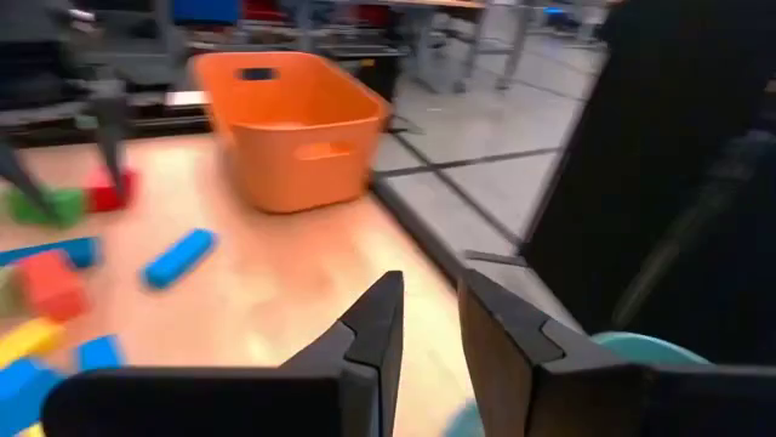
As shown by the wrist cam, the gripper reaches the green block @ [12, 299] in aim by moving down.
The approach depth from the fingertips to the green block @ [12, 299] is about 18.4 cm.
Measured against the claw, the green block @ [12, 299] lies left.
